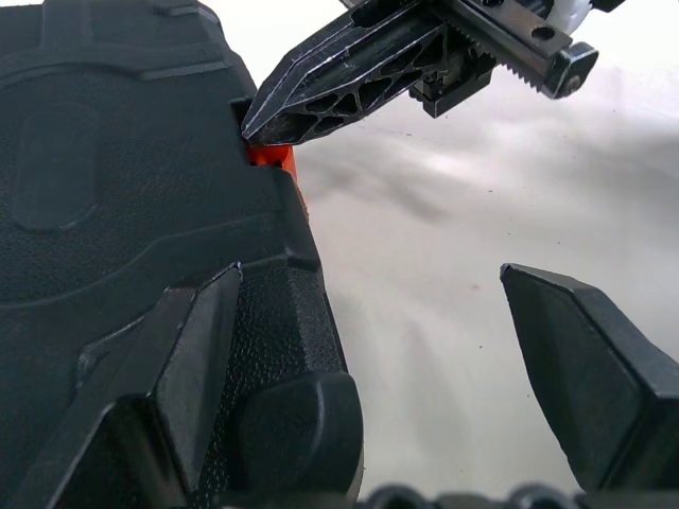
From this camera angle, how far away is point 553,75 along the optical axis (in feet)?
0.362

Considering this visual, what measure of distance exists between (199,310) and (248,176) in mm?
61

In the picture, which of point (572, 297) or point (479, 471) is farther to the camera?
point (479, 471)

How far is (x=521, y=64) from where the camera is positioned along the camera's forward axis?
116mm

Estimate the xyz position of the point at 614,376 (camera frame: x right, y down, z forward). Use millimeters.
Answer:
(43, 19, 64)

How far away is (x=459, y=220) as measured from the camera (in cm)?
20.0

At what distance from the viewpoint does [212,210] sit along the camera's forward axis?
0.388ft

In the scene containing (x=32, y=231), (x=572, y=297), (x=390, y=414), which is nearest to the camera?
(x=572, y=297)

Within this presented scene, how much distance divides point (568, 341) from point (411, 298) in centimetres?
9.8

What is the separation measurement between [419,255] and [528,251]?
5.2 centimetres

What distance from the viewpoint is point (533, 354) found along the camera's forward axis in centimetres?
9.1

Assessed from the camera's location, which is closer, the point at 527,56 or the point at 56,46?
the point at 527,56

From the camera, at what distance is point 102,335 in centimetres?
9.6

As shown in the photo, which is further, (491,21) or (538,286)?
(491,21)

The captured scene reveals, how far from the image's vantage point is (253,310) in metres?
0.102

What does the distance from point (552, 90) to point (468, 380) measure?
100 mm

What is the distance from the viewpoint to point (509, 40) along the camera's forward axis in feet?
0.380

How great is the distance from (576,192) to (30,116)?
0.242 meters

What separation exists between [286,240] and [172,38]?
0.114 m

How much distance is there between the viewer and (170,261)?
0.354 ft

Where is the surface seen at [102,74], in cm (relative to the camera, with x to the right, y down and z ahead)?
(-8.9, -6.9, 15.6)

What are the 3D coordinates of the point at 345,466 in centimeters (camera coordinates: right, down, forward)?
(0.1, 4.3, 8.6)

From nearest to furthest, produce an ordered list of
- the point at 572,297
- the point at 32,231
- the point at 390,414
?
the point at 572,297, the point at 32,231, the point at 390,414
